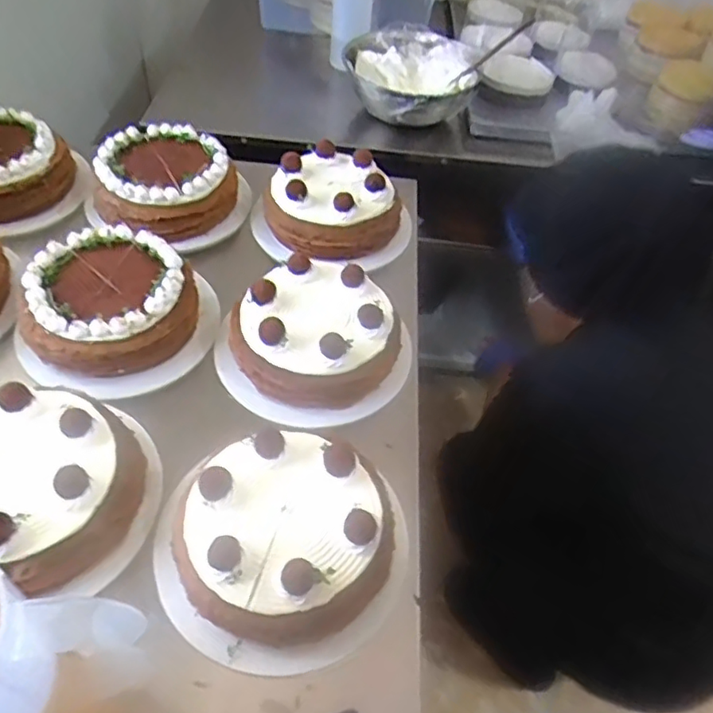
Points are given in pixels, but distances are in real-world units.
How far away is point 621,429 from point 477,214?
21.08 inches

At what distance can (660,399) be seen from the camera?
116.3 cm

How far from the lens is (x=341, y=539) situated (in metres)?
0.468

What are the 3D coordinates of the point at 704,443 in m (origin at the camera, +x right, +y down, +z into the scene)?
(0.700, 0.175, 1.214)

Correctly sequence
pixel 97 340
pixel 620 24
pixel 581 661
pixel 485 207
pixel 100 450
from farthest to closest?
pixel 620 24, pixel 485 207, pixel 581 661, pixel 97 340, pixel 100 450

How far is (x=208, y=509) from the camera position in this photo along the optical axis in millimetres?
473

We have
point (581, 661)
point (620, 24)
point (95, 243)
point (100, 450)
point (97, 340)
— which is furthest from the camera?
point (620, 24)

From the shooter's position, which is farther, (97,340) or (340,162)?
(340,162)

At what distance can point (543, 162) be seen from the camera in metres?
1.001

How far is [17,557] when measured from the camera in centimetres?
45.0

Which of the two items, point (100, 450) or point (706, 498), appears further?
point (706, 498)

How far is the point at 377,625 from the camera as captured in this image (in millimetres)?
485

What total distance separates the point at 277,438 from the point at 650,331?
2.494ft

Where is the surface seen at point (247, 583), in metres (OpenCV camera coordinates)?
(-0.081, 0.170, 0.453)

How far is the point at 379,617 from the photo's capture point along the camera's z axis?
0.489 m

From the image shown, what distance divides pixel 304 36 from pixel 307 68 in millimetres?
61

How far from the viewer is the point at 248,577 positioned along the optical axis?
0.451 metres

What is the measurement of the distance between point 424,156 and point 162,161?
0.436 metres

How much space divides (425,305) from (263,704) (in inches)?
45.21

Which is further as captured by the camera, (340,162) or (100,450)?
(340,162)

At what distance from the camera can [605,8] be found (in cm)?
121.0

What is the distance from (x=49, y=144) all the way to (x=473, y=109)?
65.8 centimetres

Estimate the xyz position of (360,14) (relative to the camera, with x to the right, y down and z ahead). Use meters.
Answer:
(0.006, -0.603, 1.066)
